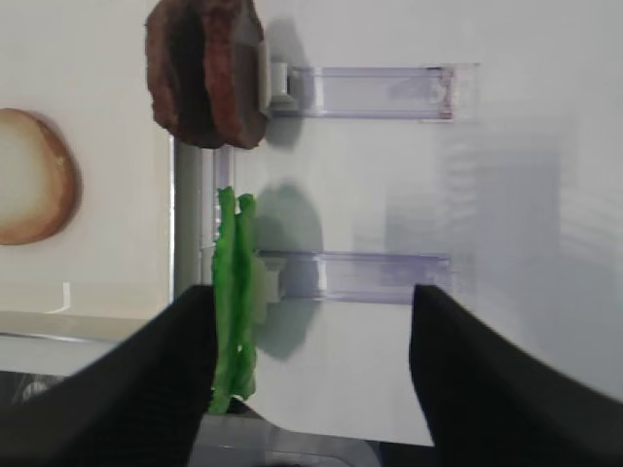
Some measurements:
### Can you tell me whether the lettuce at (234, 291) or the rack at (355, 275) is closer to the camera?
lettuce

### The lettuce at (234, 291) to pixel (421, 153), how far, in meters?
0.161

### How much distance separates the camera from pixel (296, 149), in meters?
0.330

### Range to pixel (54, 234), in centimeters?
34.9

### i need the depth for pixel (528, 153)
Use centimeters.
31.1

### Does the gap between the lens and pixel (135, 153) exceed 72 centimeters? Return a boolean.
false

